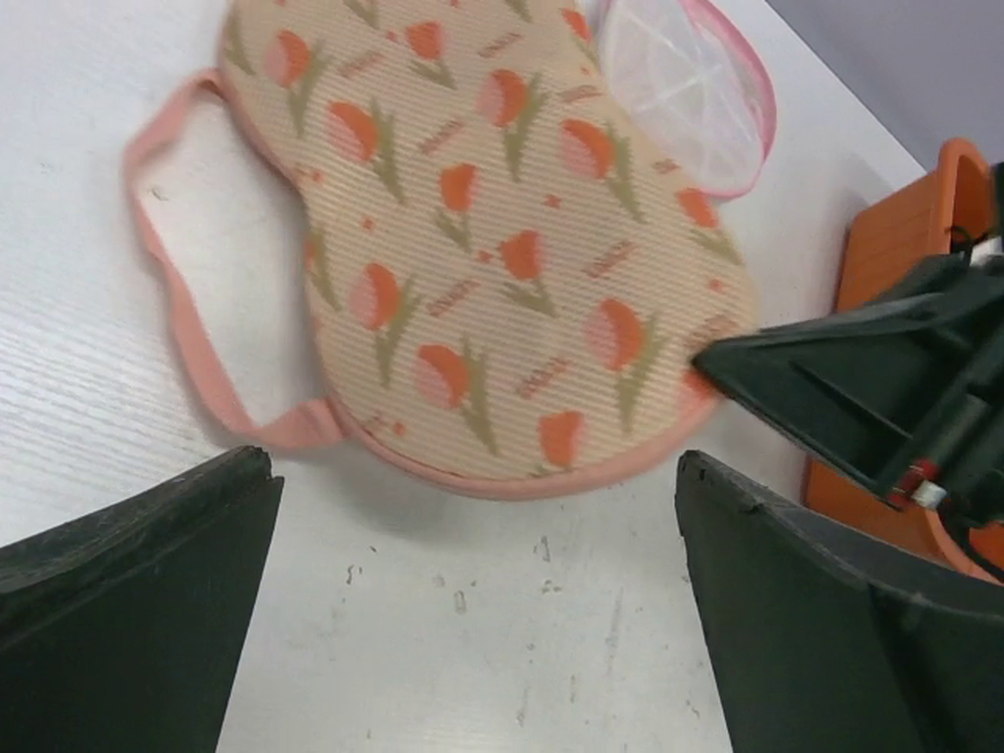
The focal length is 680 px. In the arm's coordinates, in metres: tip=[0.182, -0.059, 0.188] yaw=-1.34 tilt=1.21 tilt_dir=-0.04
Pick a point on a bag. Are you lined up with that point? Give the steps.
Bag: pixel (529, 278)
Where the gripper would land if lowered vertically: (244, 501)
Gap right in the image ≈ 0.071 m
Gap up in the image ≈ 0.084 m
Image right, in the arm's axes = (cos(yaw), sin(yaw)) = (cos(-1.34), sin(-1.34)) = (0.229, -0.973)
Image up, in the arm's axes = (-sin(yaw), cos(yaw)) = (0.973, 0.229)
Move = gap right × image right + gap up × image up = 0.071 × (0.229, -0.973) + 0.084 × (0.973, 0.229) = (0.098, -0.050) m
Target = tip + move = (0.182, -0.059) + (0.098, -0.050) = (0.280, -0.109) m
Distance to move = √(0.098² + (-0.050)²) = 0.110 m
Lined up (within 0.02 m)? 0.110 ≥ 0.02, so no
